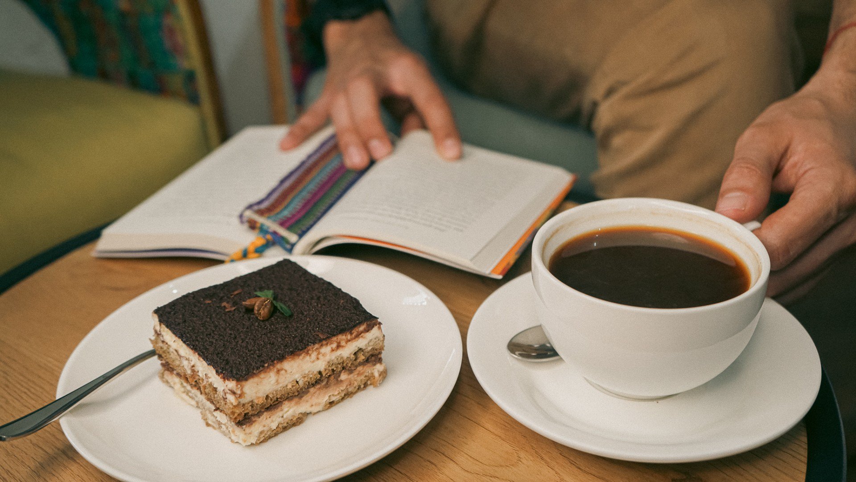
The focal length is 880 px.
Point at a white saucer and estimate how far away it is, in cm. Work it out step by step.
Location: (652, 423)
Endpoints: (477, 376), (811, 405)
Size in the image = sqrt((811 - 477)^2 + (405 - 376)^2) = 335 px
Actual size: about 13.9 cm
Depth = focal length * actual size / size in the image = 880 * 13.9 / 335 = 36.5 cm
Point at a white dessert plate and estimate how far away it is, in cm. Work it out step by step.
Location: (296, 454)
Endpoints: (60, 420), (460, 359)
Size in the image = sqrt((460 - 60)^2 + (420 - 359)^2) = 405 px
Actual size: about 17.7 cm
Depth = focal length * actual size / size in the image = 880 * 17.7 / 405 = 38.5 cm
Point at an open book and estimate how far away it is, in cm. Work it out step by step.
Location: (368, 212)
Endpoints: (104, 229), (567, 191)
Size in the image = sqrt((567 - 104)^2 + (229 - 191)^2) = 465 px
Actual size: about 28.5 cm
Depth = focal length * actual size / size in the image = 880 * 28.5 / 465 = 53.9 cm
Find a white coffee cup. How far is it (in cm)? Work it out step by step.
Location: (641, 330)
Endpoints: (537, 292), (759, 315)
Size in the image = sqrt((759 - 537)^2 + (315 - 292)^2) = 223 px
Actual size: about 8.8 cm
Depth = focal length * actual size / size in the image = 880 * 8.8 / 223 = 34.7 cm
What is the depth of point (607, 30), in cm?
64.7
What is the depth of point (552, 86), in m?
0.709
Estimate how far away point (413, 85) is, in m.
0.669
